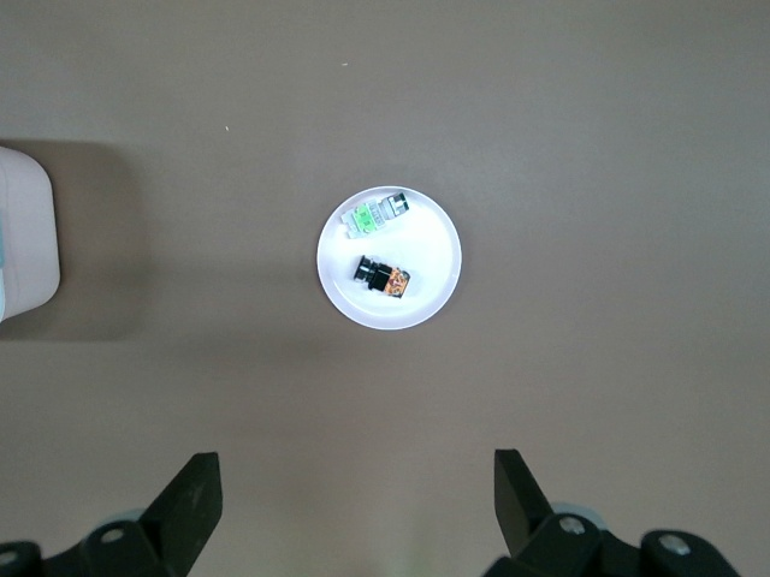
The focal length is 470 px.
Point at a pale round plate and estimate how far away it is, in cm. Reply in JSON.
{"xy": [418, 243], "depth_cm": 60.4}
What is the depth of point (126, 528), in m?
0.107
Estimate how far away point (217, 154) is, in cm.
58.5
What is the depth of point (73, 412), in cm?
63.4
